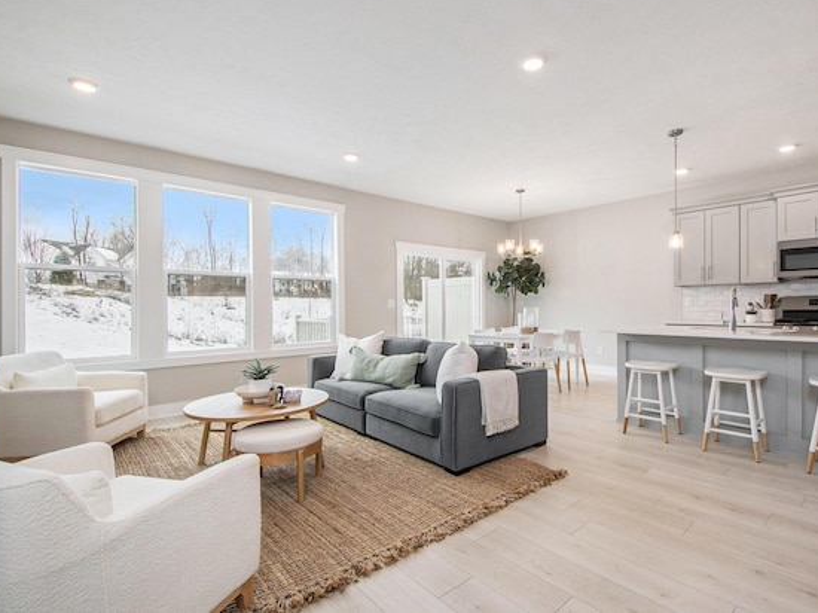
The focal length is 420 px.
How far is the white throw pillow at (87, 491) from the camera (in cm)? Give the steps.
Endpoints: (71, 474), (108, 517)
Actual size ≈ 16.4 cm
Size in pixels = √((108 - 71)² + (517 - 474)²) = 57 px
Distance from the camera = focal length · actual size / size in pixels = 420 · 16.4 / 57 = 120.8 cm
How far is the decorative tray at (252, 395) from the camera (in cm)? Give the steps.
Endpoints: (234, 391), (269, 395)
Actual size ≈ 24.9 cm
Size in pixels = √((269 - 234)² + (395 - 391)²) = 35 px
Distance from the camera = focal length · actual size / size in pixels = 420 · 24.9 / 35 = 298.8 cm
